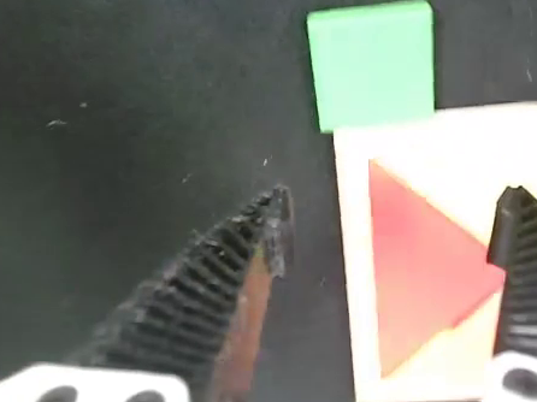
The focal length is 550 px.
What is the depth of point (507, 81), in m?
0.183
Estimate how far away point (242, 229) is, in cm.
11.4
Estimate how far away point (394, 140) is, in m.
0.189
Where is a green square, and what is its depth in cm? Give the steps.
Pixel: (371, 64)
Edges: (312, 73), (434, 58)
Span in the image = sqrt((434 - 312)^2 + (73 - 58)^2) = 123 px
Real span ≈ 3.8 cm
Depth = focal length * real span / span in the image = 550 * 3.8 / 123 = 17.0 cm
